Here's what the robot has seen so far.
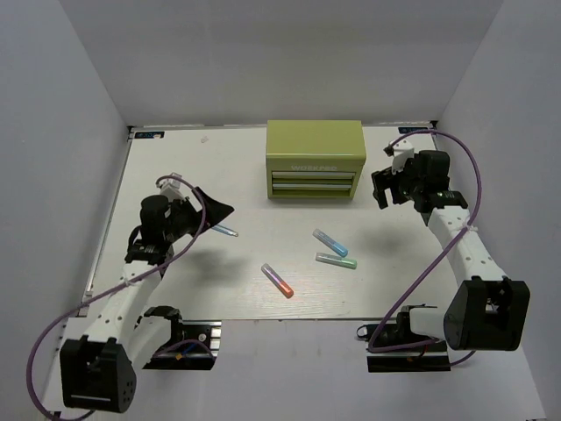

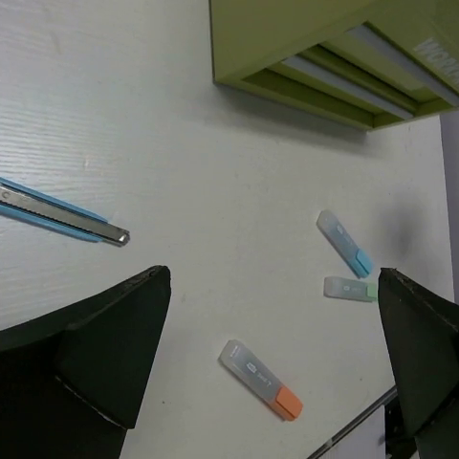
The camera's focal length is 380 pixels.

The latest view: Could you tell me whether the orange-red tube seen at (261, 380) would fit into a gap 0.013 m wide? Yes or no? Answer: no
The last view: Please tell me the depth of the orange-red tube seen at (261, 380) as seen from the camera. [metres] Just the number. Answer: 0.352
